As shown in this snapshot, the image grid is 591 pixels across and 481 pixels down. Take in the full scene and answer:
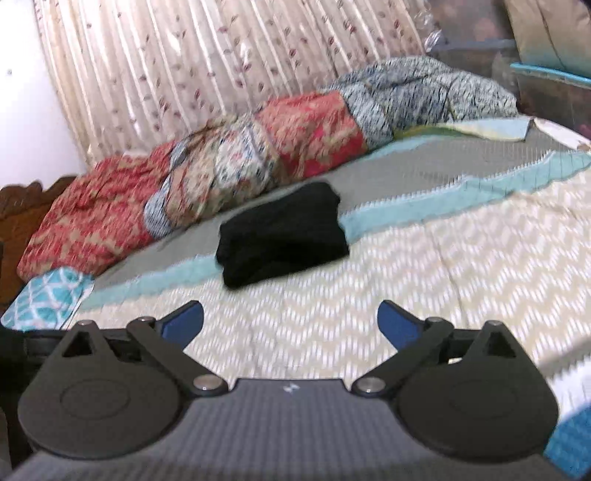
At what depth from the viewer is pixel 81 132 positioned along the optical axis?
3.773ft

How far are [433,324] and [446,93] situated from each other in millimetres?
750

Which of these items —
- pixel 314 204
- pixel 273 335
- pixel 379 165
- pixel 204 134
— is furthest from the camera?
pixel 204 134

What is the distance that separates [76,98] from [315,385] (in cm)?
174.2

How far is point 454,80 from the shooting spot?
0.582 m

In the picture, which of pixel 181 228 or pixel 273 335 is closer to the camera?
pixel 273 335

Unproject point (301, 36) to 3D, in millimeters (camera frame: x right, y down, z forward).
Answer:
(55, -911, 1022)

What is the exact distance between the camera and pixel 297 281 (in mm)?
396

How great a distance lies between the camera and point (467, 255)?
0.936 feet

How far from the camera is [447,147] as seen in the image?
529 mm

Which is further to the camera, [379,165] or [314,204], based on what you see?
[379,165]

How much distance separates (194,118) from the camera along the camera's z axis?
119.7 cm

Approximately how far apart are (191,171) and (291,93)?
0.697 metres

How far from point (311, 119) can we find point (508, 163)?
1.539ft

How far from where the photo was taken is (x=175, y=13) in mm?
912

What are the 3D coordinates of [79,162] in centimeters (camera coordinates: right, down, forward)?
(-121.3, -42.2, 120.6)

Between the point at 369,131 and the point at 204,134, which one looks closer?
the point at 369,131

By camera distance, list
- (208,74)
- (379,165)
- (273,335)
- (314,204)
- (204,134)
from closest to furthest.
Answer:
(273,335), (314,204), (379,165), (204,134), (208,74)

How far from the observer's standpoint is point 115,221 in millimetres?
770

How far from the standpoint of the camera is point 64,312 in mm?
607

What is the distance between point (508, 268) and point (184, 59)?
1.394 meters

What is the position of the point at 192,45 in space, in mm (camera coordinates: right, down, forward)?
(-453, -886, 1008)

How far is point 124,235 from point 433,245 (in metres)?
0.803
